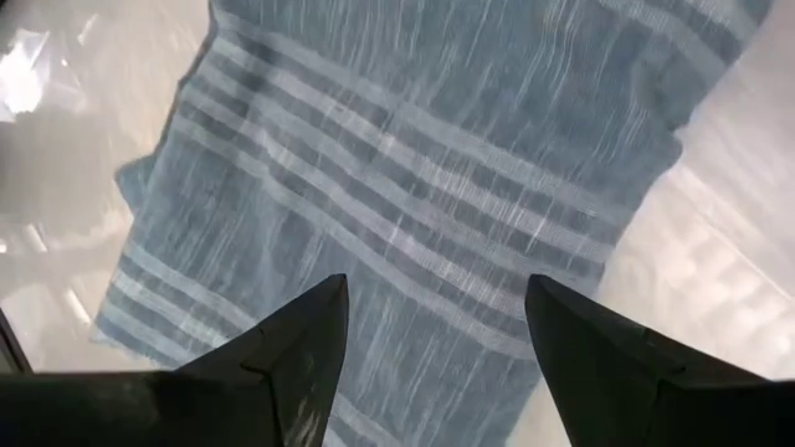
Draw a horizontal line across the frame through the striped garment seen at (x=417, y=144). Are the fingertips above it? No.
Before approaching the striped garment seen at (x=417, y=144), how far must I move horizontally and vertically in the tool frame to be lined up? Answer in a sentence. You'd move 0.2 cm left and 2.4 cm up.
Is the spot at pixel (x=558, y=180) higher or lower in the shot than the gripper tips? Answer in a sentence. The spot at pixel (x=558, y=180) is higher in the shot.
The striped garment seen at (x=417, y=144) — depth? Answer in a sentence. I'd estimate 19.2 cm.
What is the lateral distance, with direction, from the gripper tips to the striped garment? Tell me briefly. 0.2 cm left.
